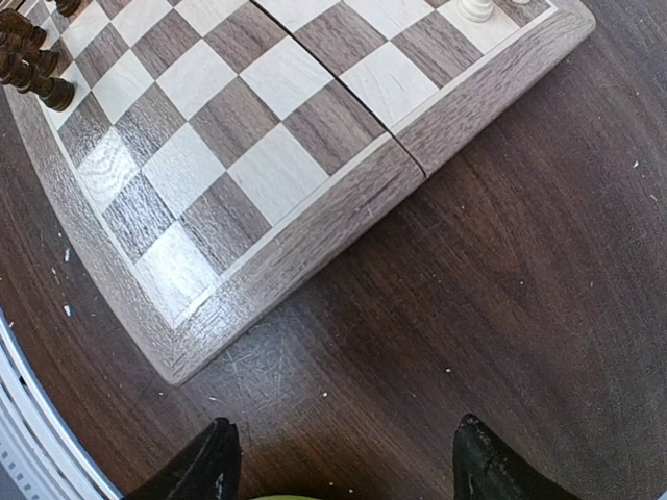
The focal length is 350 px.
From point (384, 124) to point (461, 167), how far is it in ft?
0.157

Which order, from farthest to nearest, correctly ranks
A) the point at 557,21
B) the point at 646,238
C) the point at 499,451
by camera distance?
the point at 646,238
the point at 557,21
the point at 499,451

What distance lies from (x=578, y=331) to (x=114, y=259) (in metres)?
0.233

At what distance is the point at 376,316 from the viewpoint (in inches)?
6.28

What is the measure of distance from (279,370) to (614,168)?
8.25 inches

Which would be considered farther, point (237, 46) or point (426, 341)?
point (426, 341)

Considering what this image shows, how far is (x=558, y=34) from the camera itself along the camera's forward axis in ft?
0.421

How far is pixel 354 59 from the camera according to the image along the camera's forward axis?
0.133 metres

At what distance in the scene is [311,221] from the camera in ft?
0.441

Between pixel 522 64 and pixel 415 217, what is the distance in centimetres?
8.8

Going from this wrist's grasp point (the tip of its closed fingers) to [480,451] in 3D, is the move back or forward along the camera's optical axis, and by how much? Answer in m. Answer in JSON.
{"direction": "back", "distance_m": 0.021}

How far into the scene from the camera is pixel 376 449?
6.30 inches

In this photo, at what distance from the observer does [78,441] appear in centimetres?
16.8

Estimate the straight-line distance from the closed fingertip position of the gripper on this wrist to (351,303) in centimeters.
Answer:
7.4

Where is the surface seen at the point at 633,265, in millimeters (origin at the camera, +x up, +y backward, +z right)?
(-10, -152, 167)

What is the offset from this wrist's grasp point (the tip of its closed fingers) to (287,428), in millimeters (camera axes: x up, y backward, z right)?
(-37, -70, -28)

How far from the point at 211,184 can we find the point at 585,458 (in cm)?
25.7

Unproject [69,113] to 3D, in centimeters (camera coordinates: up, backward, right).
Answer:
(7.1, -14.0, -14.2)

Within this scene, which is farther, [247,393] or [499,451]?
[247,393]

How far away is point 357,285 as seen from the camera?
0.160 metres

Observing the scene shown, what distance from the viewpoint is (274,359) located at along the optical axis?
16.2cm

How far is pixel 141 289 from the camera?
138mm

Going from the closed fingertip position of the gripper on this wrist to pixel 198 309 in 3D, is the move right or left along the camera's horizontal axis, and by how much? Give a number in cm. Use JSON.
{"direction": "left", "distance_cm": 5.9}

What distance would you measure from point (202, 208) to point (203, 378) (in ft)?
0.288

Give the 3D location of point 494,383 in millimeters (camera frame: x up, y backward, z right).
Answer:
(-68, -157, 78)

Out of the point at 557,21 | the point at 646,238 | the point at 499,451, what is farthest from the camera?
the point at 646,238

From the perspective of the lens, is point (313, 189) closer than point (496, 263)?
Yes
